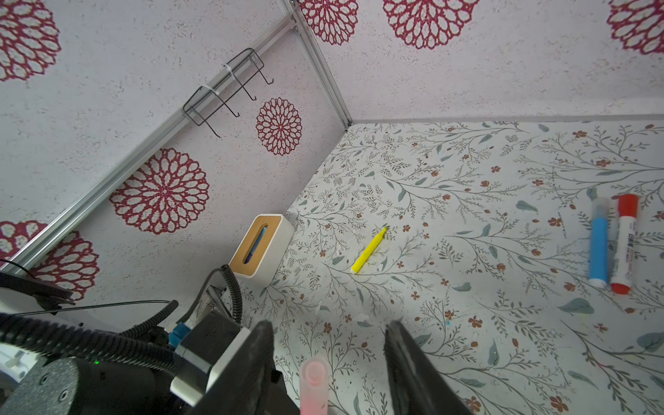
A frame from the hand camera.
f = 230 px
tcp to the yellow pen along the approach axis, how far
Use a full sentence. The fingertips would draw even with the yellow pen after a forward move of 34.5 cm.
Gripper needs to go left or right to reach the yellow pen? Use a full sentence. To bring the tool in line with the yellow pen, nudge it right.
